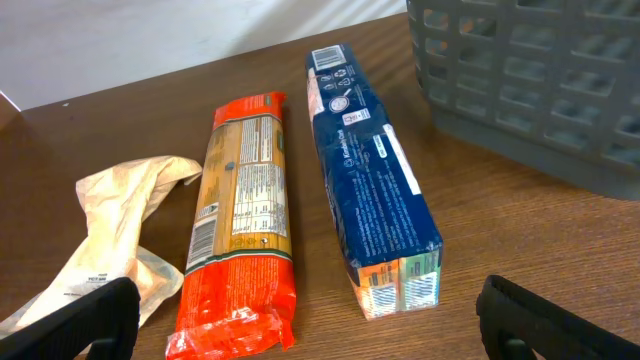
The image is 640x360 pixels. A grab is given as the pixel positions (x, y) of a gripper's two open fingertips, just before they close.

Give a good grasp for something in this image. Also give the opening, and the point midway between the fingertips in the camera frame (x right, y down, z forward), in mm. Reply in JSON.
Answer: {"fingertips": [[307, 160], [401, 135]], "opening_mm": 84, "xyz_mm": [29, -29, 282]}

